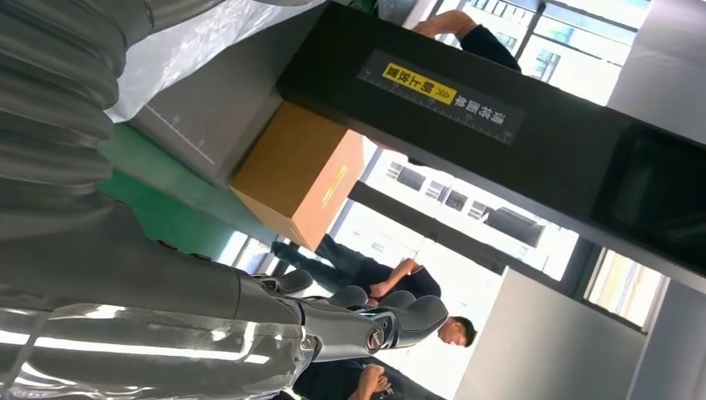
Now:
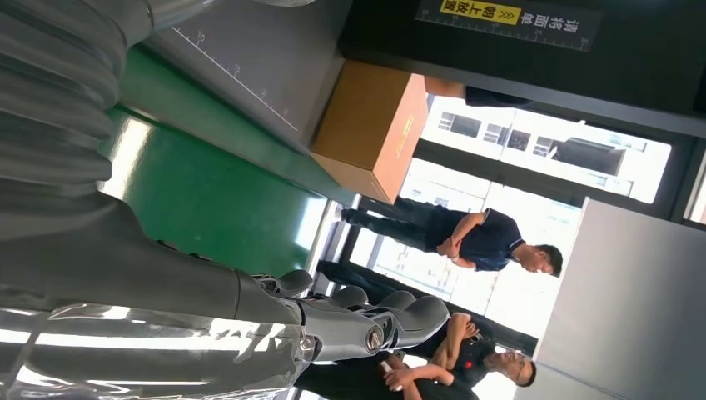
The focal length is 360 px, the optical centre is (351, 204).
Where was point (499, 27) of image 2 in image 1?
[435, 104]
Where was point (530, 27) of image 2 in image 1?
[462, 110]
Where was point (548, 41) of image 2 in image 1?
[476, 126]
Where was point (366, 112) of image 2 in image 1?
[296, 157]
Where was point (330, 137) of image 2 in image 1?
[252, 175]
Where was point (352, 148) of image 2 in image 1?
[274, 191]
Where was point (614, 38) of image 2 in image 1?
[533, 138]
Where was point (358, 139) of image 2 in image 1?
[282, 183]
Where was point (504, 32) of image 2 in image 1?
[439, 109]
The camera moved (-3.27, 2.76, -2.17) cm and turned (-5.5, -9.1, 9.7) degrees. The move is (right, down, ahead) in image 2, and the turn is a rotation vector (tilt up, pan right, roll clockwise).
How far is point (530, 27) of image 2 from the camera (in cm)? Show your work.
Match in image 1: (462, 110)
Lens distortion: small
With the camera's turn undone = (462, 110) rotated by (5.5, 9.1, -9.7) degrees = (510, 40)
Disparity in x = 510 - 530 = -20 px
Pixels from centre = 510 - 351 = 159 px
Depth = (focal length * move right - pixels from centre * move ahead) / disparity = (360 * (-3.27) - 159 * (-2.17)) / (-20) = (-1177.2 - (-345.03)) / (-20) = -832.17 / (-20) = 41.6 cm
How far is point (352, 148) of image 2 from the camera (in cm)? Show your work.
Match in image 1: (274, 191)
Lens distortion: small
With the camera's turn undone = (274, 191) rotated by (5.5, 9.1, -9.7) degrees = (328, 165)
Disparity in x = 328 - 352 = -24 px
Pixels from centre = 328 - 351 = -23 px
Depth = (focal length * move right - pixels from centre * move ahead) / disparity = (360 * (-3.27) - (-23) * (-2.17)) / (-24) = (-1177.2 - 49.91) / (-24) = -1227.11 / (-24) = 51.1 cm
